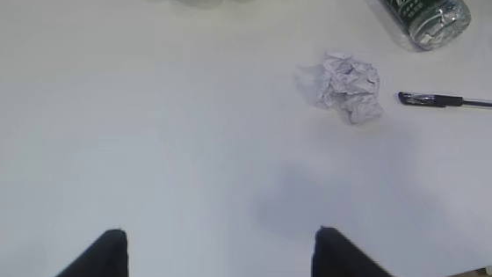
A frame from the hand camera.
[request] Along the approach axis only, how far from the fingertips to the waste paper at 349,89? Roughly is fine.
[reply] 34 centimeters
[request] How far sideways must you move the gripper to be aligned with the waste paper at 349,89? Roughly is fine.
[reply] right by 14 centimeters
